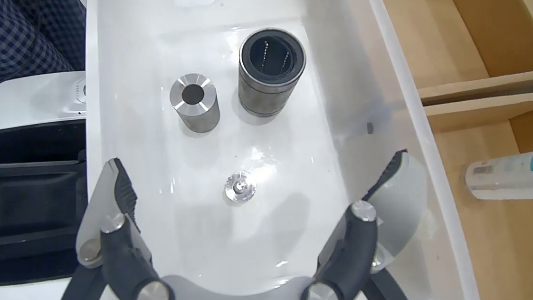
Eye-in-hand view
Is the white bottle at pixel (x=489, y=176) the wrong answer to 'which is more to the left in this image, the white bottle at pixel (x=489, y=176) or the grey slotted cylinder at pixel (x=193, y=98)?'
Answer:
Yes
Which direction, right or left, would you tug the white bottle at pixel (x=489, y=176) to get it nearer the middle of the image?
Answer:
Left
